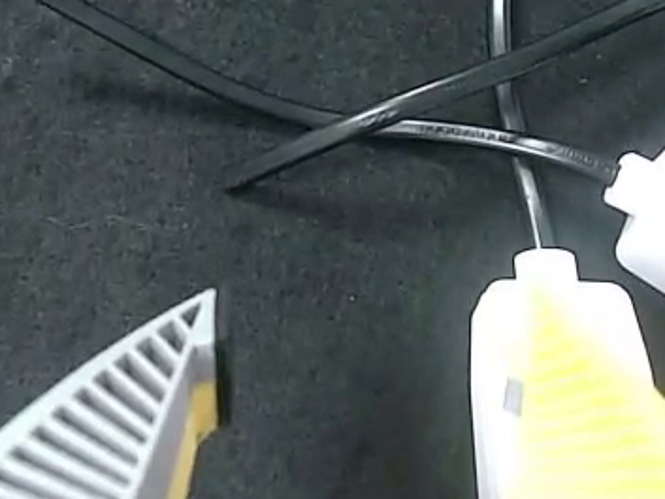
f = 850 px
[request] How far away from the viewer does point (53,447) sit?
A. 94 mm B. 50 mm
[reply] A
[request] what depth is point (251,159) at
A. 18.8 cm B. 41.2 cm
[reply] A
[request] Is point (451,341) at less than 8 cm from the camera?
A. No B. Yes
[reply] A
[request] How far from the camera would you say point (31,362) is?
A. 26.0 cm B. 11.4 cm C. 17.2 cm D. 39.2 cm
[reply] C
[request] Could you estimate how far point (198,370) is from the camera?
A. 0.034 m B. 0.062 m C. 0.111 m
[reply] C
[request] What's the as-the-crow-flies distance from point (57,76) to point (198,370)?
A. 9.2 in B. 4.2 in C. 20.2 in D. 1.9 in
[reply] B
